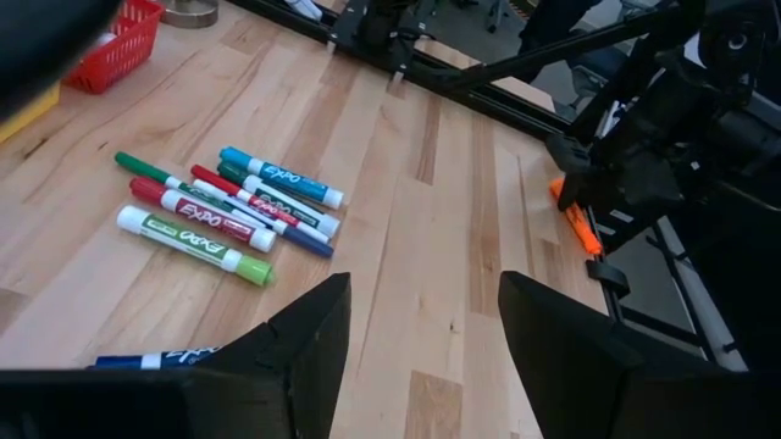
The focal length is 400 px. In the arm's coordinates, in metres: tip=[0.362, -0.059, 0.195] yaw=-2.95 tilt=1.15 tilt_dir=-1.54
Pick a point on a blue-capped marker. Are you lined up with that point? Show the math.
Blue-capped marker: at (283, 181)
Going straight down, the gripper lands: below the picture
Offset right in the picture ≈ -0.059 m
Offset up in the picture ≈ 0.226 m
Picture right, in the arm's axes = (cos(yaw), sin(yaw)) = (cos(-2.95), sin(-2.95)) = (-0.982, -0.190)
Picture up, in the arm's axes = (-sin(yaw), cos(yaw)) = (0.190, -0.982)
Move = offset right × picture right + offset up × picture up = -0.059 × (-0.982, -0.190) + 0.226 × (0.190, -0.982) = (0.101, -0.211) m
Goal = tip + move = (0.362, -0.059) + (0.101, -0.211) = (0.463, -0.270) m
Length of the move = √(0.101² + (-0.211)²) = 0.234 m
Lined up (within 0.02 m)? 0.234 ≥ 0.02, so no
